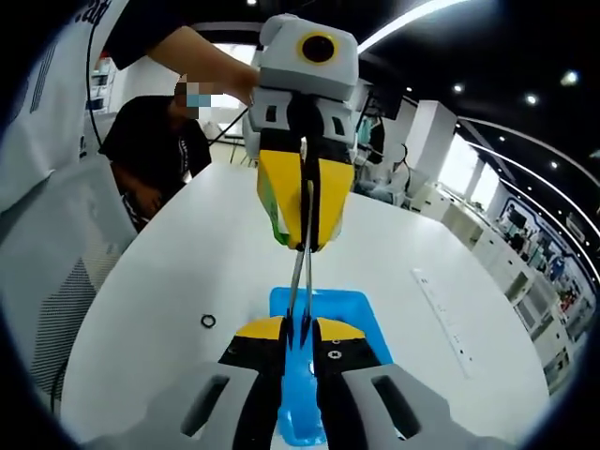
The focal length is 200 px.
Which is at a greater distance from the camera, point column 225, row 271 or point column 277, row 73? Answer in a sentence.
Point column 225, row 271 is more distant.

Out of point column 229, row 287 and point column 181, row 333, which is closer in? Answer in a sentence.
That would be point column 181, row 333.

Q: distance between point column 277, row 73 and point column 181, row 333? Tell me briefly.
Somewhere around 0.268 m.

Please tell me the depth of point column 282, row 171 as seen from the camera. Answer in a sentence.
It's roughly 0.091 m from the lens.

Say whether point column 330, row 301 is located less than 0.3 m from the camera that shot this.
yes

